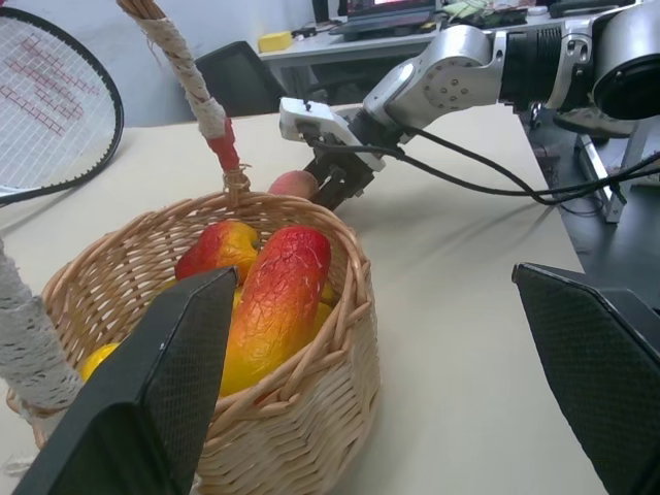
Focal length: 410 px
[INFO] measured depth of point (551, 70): 318 mm.
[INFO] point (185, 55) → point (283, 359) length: 171 mm.
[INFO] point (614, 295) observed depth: 72 mm.
